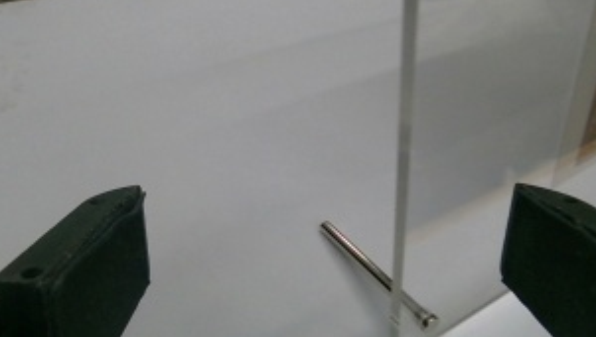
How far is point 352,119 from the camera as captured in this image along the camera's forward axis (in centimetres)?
27.7

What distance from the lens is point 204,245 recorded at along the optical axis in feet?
0.652

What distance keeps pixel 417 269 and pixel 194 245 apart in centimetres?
10.4

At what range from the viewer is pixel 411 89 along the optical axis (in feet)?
0.355

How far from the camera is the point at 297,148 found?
25.3 cm

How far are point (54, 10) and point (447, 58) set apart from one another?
1.280 feet

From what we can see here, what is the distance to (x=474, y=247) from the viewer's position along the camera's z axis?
158mm

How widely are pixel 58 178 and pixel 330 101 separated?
172 mm

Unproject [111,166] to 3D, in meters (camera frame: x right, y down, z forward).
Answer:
(-0.105, -0.001, 0.235)

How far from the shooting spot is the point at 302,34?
14.27 inches

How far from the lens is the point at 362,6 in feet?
1.339

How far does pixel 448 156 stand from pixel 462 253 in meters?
0.047

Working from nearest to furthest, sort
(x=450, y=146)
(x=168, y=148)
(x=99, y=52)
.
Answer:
(x=450, y=146)
(x=168, y=148)
(x=99, y=52)

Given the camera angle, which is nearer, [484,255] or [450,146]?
[450,146]

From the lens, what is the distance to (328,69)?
321 mm

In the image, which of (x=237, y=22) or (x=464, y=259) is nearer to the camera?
(x=464, y=259)

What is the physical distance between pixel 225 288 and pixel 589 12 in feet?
0.532

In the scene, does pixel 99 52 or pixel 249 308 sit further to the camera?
pixel 99 52

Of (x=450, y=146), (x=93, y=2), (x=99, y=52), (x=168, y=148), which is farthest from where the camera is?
(x=93, y=2)

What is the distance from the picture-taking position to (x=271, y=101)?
288mm

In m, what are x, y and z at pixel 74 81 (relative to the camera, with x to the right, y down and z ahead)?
(-0.158, -0.061, 0.295)

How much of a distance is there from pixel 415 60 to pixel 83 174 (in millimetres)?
194

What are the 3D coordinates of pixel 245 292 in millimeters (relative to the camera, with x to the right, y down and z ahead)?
(-23, 53, 182)
